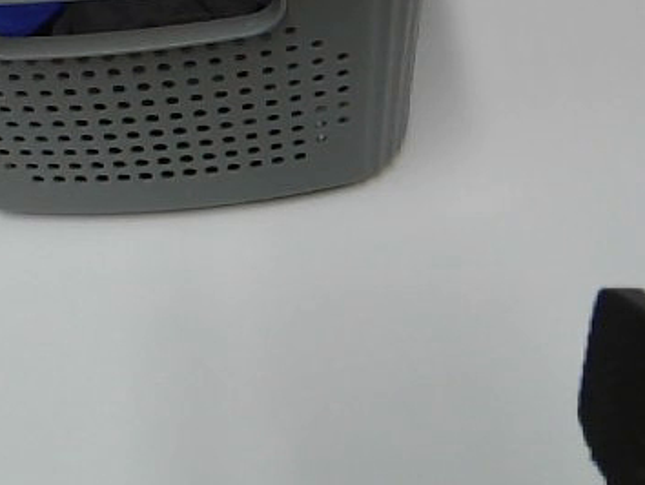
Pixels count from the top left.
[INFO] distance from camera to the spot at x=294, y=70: 36.3 cm
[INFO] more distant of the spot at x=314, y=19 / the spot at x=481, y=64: The spot at x=481, y=64
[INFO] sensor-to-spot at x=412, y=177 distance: 45.2 cm
